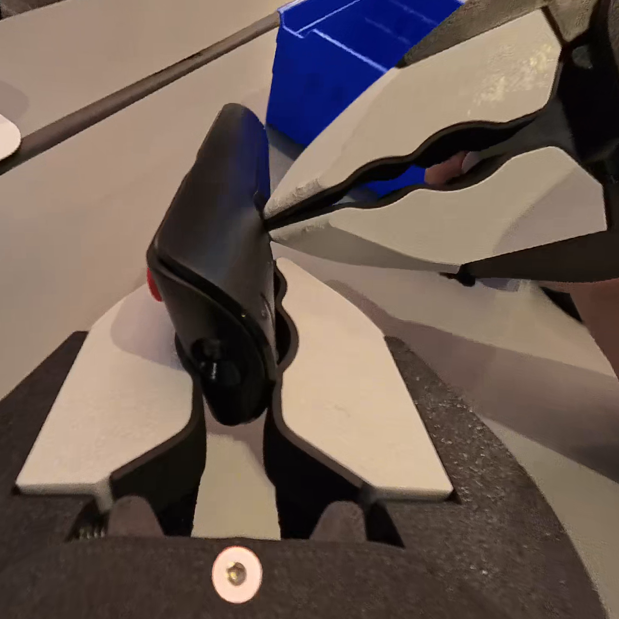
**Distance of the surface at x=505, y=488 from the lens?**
7.1 cm

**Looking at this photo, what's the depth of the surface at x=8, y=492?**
5.5 cm

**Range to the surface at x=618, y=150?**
12.8 cm

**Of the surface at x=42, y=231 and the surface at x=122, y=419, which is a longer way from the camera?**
The surface at x=42, y=231

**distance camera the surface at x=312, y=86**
34.7 cm

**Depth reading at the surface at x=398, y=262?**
12.6 cm

